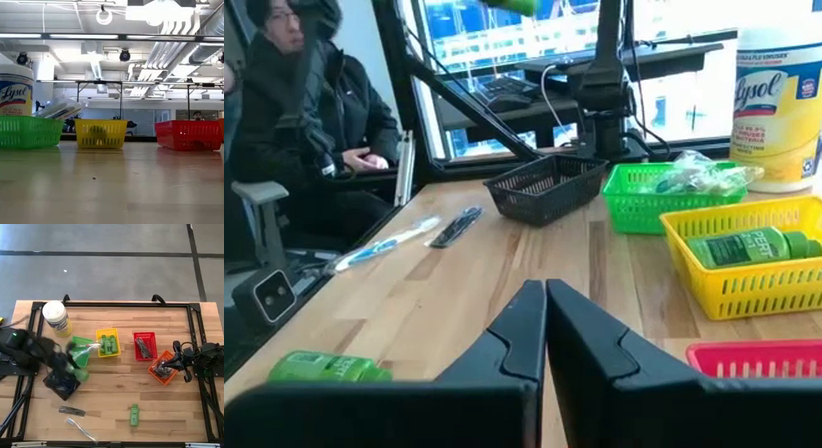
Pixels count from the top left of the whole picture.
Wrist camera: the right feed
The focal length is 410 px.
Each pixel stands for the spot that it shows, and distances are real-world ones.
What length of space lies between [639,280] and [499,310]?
14.5 cm

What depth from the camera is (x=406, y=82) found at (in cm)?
73.5

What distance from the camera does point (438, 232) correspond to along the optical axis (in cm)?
59.0

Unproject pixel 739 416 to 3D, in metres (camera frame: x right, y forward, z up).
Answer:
(0.019, 0.036, -0.017)

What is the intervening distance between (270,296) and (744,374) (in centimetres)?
42.6

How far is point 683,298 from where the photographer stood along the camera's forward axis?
379 millimetres

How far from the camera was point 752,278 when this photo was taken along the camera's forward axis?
1.038 feet

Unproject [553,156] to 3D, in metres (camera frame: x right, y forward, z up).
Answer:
(0.051, 0.689, 0.115)

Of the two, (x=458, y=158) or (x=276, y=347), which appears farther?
(x=458, y=158)

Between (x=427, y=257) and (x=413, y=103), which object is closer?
(x=427, y=257)

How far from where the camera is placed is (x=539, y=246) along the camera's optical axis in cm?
50.9

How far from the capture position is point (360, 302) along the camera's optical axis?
17.47 inches

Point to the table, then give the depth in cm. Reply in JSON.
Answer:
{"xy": [465, 289], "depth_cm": 44.3}

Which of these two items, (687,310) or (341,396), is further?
(687,310)

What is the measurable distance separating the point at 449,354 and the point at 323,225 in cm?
76.1

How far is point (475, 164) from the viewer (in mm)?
831

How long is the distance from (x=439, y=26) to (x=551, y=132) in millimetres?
2720

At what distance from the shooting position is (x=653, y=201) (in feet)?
1.504
